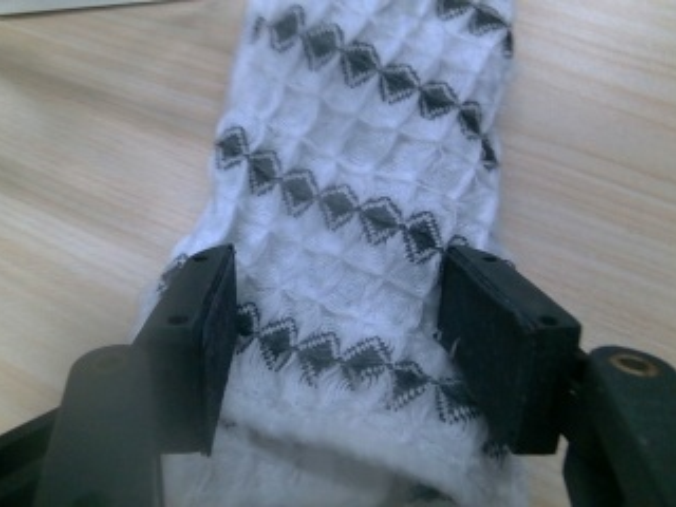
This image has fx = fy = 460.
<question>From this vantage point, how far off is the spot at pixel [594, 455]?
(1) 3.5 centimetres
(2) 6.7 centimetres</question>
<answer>(2)</answer>
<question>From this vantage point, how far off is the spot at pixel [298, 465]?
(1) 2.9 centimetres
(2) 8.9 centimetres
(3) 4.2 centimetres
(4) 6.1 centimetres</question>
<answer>(2)</answer>
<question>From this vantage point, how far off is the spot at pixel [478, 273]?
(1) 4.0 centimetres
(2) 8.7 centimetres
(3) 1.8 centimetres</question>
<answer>(2)</answer>
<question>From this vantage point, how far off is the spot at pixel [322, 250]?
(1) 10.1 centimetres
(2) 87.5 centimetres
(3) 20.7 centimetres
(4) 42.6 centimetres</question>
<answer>(1)</answer>
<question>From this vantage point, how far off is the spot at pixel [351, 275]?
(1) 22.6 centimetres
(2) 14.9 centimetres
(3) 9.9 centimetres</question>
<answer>(3)</answer>
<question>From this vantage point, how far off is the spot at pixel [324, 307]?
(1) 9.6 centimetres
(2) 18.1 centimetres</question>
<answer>(1)</answer>
